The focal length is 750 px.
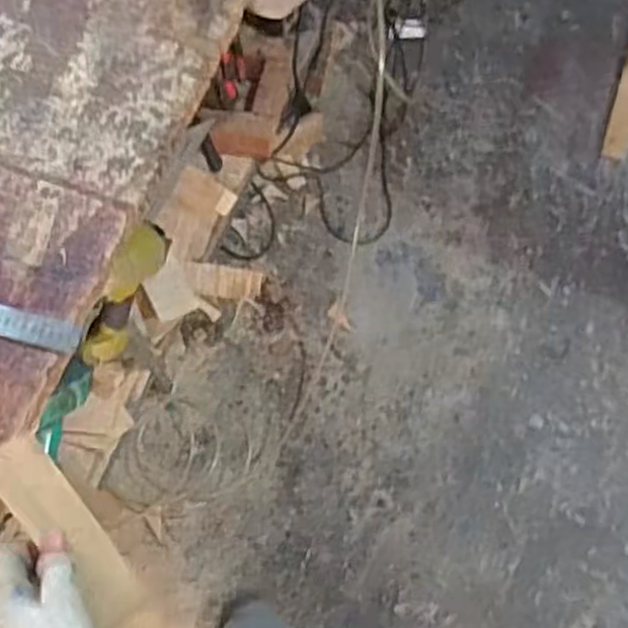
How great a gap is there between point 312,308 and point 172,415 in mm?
357

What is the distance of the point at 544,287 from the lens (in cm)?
156.5

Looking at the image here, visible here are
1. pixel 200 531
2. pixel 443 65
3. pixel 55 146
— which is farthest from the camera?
pixel 443 65

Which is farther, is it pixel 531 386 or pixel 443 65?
pixel 443 65

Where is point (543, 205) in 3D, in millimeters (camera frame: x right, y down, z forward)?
(458, -205, 1636)

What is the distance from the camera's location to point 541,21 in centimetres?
180.2

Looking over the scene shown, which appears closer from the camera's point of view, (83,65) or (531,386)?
(83,65)

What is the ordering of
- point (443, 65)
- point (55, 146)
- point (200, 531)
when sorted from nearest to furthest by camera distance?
point (55, 146), point (200, 531), point (443, 65)

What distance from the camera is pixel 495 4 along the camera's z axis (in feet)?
5.927

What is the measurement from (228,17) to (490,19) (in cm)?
107.0

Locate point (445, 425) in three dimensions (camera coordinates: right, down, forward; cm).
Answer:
(24.7, 22.5, 145.9)

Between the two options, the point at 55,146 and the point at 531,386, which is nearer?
the point at 55,146

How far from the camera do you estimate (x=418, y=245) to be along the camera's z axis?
1.601m

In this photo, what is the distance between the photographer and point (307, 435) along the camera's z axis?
1.458 metres

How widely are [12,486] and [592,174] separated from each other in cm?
140.3

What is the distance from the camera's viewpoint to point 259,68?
145.4cm

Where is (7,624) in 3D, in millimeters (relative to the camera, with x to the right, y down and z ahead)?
(-231, 235, 517)

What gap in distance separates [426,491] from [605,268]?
574mm

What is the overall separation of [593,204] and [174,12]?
3.397ft

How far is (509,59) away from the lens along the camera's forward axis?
1.768 metres

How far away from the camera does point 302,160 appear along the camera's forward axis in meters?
1.667

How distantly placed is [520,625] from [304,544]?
1.349 feet

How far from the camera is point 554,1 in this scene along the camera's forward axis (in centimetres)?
182.4
